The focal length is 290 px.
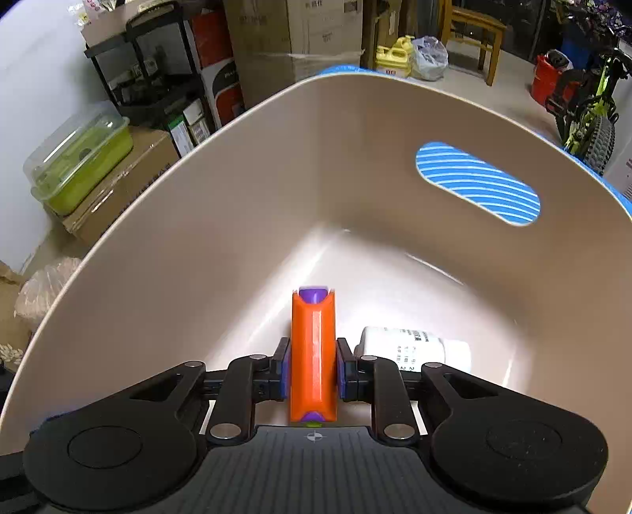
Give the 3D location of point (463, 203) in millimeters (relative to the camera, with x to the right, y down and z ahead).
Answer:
(92, -46, 162)

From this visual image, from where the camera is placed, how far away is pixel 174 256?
0.378 feet

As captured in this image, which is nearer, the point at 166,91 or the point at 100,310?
the point at 100,310

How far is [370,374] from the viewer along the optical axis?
0.314 ft

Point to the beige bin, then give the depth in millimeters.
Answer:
[245, 222], 147 millimeters

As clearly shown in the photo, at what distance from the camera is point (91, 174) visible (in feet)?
1.947

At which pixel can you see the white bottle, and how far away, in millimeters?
(411, 348), 142 millimeters

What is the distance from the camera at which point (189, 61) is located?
66.8cm

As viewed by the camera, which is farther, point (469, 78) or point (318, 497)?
point (469, 78)

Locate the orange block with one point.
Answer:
[313,348]

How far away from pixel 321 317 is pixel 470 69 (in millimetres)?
2171

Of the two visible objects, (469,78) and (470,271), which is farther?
(469,78)

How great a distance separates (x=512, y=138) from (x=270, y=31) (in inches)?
31.31

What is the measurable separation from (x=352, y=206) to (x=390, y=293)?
6.7 centimetres

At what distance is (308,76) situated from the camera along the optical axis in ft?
2.403

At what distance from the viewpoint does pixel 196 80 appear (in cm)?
73.3

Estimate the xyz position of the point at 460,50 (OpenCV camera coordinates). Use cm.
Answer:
(114.7, -178.6, 159.4)

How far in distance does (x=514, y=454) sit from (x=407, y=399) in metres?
0.033

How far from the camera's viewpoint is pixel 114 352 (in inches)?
3.99

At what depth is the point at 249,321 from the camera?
187 millimetres
